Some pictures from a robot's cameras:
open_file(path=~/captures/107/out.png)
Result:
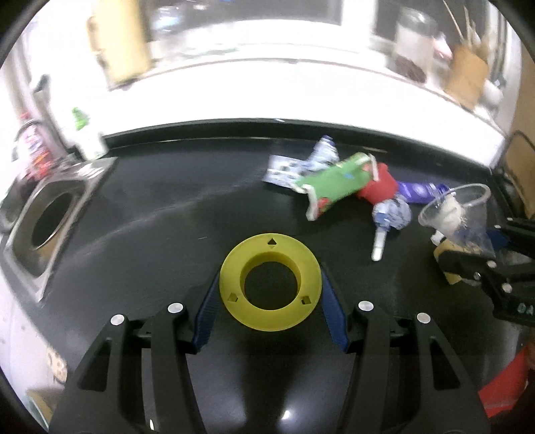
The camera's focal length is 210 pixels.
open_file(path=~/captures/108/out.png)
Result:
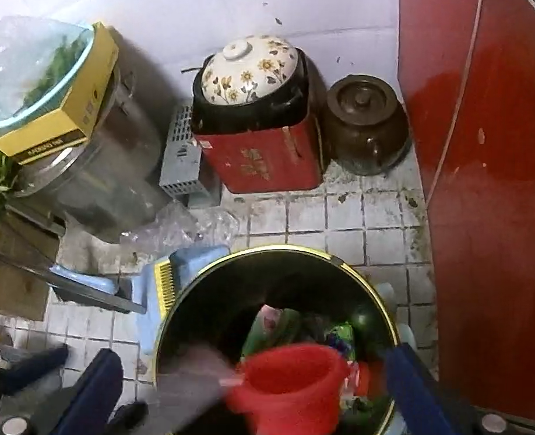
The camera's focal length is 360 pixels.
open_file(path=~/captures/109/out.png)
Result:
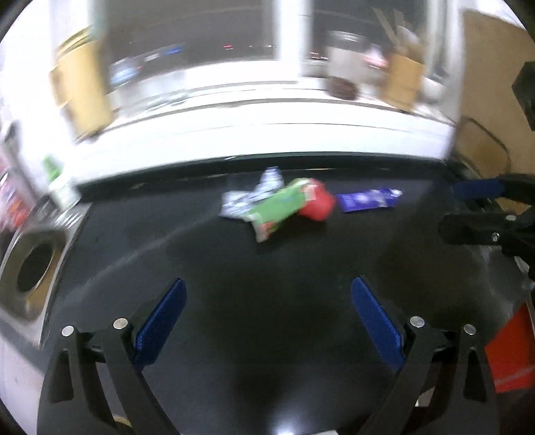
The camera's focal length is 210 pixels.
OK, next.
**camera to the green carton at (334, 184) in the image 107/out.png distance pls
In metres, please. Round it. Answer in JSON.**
{"value_m": 0.25}

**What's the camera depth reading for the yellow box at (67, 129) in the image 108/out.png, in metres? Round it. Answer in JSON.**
{"value_m": 0.61}

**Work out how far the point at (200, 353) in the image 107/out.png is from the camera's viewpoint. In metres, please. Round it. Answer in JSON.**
{"value_m": 0.17}

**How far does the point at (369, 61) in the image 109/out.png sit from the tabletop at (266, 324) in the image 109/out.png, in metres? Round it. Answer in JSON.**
{"value_m": 0.57}

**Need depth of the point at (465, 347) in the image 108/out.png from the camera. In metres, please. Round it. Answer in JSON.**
{"value_m": 0.43}

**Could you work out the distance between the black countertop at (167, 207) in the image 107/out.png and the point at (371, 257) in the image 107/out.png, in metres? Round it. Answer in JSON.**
{"value_m": 0.31}

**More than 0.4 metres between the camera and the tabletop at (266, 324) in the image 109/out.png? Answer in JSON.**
{"value": false}

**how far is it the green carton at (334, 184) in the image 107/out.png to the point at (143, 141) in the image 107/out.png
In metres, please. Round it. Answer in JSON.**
{"value_m": 0.46}

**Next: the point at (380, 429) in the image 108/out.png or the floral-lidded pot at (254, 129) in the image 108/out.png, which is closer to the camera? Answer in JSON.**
{"value": "point at (380, 429) in the image 108/out.png"}

